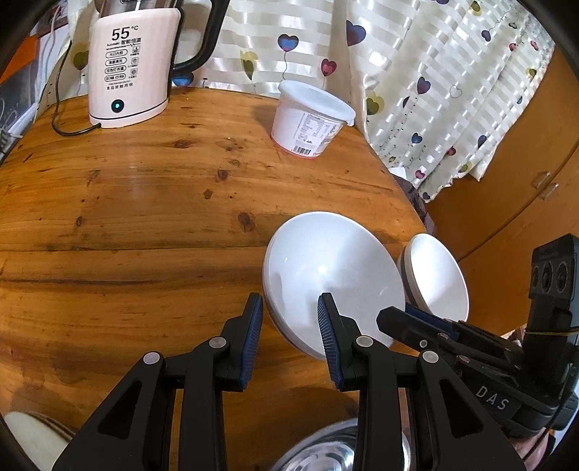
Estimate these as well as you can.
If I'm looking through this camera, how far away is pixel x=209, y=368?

64 mm

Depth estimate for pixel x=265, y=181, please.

257 mm

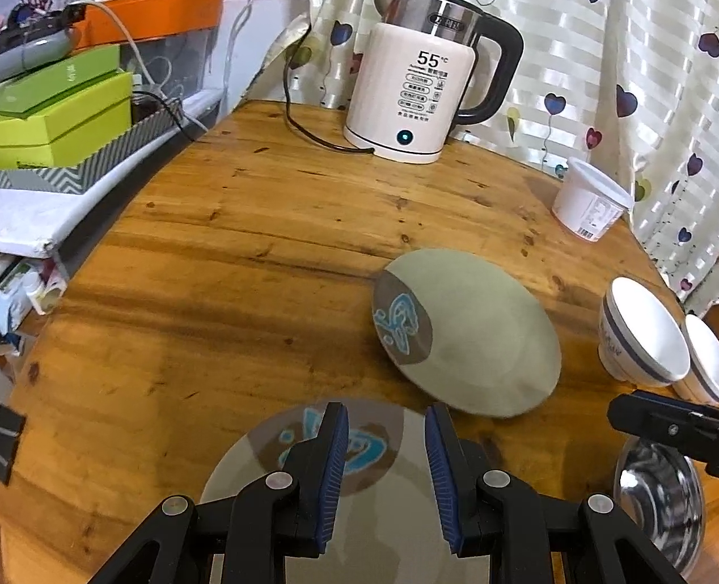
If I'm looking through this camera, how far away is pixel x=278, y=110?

508 mm

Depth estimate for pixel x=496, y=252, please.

340 mm

